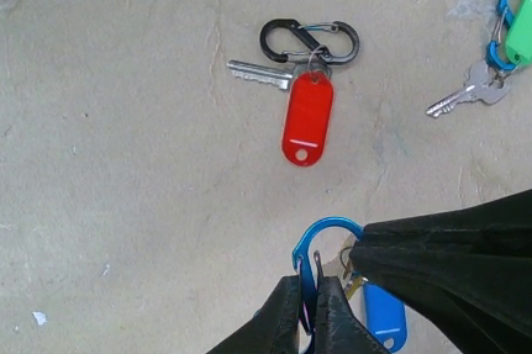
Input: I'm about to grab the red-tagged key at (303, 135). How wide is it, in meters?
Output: ~0.022 m.
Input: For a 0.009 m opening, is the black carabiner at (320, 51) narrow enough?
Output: No.
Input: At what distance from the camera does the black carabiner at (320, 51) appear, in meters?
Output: ~0.245 m.
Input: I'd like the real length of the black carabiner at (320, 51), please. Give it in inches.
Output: ~2.0 in.
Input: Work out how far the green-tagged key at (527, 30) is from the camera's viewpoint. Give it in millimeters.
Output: ~270 mm.
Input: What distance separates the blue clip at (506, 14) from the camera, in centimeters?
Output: ~27.2 cm.
